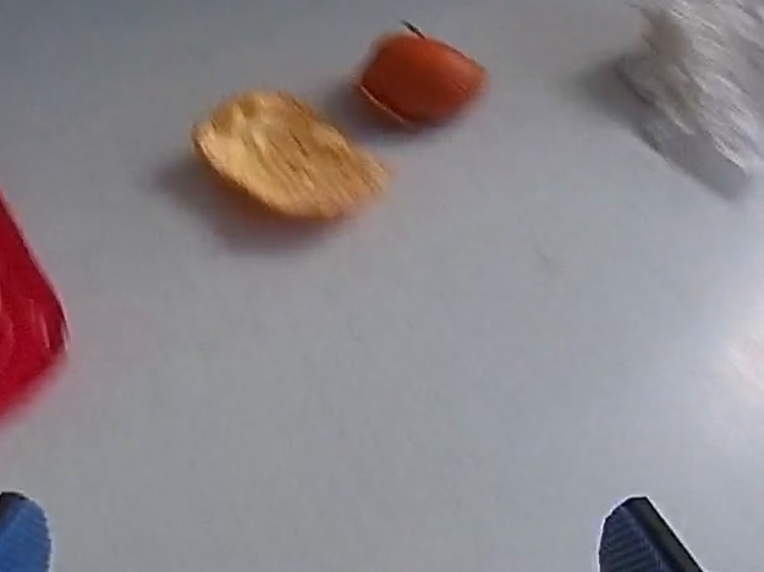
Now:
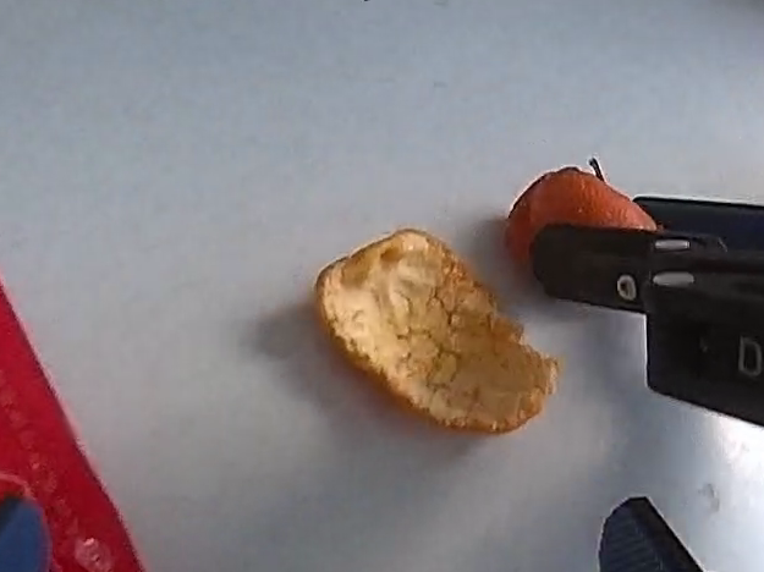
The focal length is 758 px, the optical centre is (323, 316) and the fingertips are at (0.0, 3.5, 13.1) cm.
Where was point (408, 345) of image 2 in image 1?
[268, 167]
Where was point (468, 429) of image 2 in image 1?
[311, 216]
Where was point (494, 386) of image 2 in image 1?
[333, 187]
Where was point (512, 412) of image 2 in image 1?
[346, 202]
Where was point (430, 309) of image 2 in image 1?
[285, 142]
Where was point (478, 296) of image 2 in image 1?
[321, 130]
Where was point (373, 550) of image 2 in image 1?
[238, 302]
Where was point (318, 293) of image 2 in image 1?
[196, 140]
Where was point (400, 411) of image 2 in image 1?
[260, 210]
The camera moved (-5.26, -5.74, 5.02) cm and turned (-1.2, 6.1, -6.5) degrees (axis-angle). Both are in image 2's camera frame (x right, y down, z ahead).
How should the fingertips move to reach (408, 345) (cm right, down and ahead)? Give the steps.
Match in image 1: (268, 167)
Lens distortion: small
With the camera's turn undone = (268, 167) rotated by (1.2, -6.1, 6.5) degrees = (204, 139)
Disparity in y = 139 − 345 = -206 px
Pixels from centre = 139 − 316 = -177 px
Depth = (focal length × move down − pixels from centre × move ahead) ÷ disparity = (758 × (-5.74) − (-177) × 5.02) ÷ (-206) = (-4350.92 − (-888.54)) ÷ (-206) = -3462.38 ÷ (-206) = 16.8 cm
Right of the camera = (x − centre x) × depth ÷ focal length = (408 − 323) × 16.8 ÷ 758 = 1.9 cm
Down from the camera = (y − centre y) × depth ÷ focal length = (345 − 316) × 16.8 ÷ 758 = 0.6 cm
From the fingertips = (right, down, depth) − fingertips = (1.9, 0.6, 16.8) − (0.0, 3.5, 13.1) = (1.9, -2.9, 3.7) cm
Would the fingertips close on that exact spot? no
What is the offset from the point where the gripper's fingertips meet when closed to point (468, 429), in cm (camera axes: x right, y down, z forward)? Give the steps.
Match in image 1: (311, 216)
Lens distortion: small
With the camera's turn undone = (311, 216) rotated by (1.2, -6.1, 6.5) degrees = (242, 194)
Disparity in y = 194 − 429 = -235 px
Pixels from centre = 194 − 316 = -122 px
Depth = (focal length × move down − pixels from centre × move ahead) ÷ disparity = (758 × (-5.74) − (-122) × 5.02) ÷ (-235) = (-4350.92 − (-612.44)) ÷ (-235) = -3738.48 ÷ (-235) = 15.9 cm
Right of the camera = (x − centre x) × depth ÷ focal length = (468 − 323) × 15.9 ÷ 758 = 3.0 cm
Down from the camera = (y − centre y) × depth ÷ focal length = (429 − 316) × 15.9 ÷ 758 = 2.4 cm
From the fingertips = (right, down, depth) − fingertips = (3.0, 2.4, 15.9) − (0.0, 3.5, 13.1) = (3.0, -1.1, 2.8) cm
Would the fingertips close on that exact spot? no
